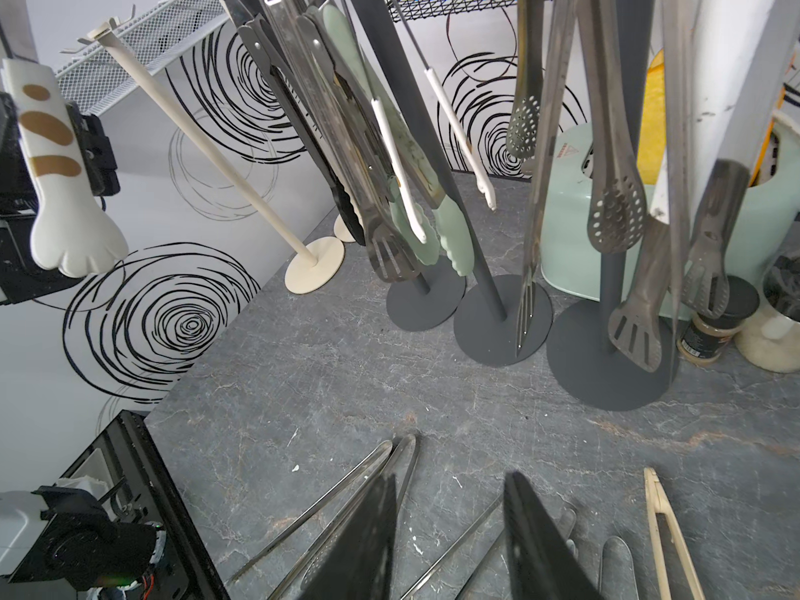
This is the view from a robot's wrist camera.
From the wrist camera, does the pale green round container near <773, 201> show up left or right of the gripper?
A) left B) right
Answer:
B
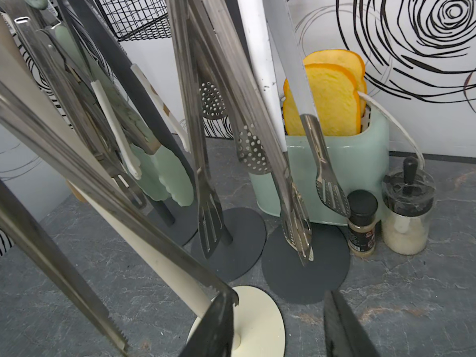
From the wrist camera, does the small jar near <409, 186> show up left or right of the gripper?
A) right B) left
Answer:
A
